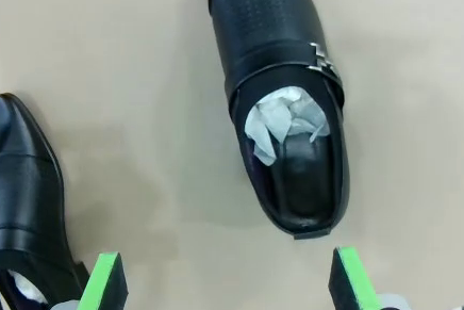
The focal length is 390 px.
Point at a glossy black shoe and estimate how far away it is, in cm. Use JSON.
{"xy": [263, 13], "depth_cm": 26.9}
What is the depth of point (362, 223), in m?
0.341
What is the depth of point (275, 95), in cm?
24.3
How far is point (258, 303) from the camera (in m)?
0.370
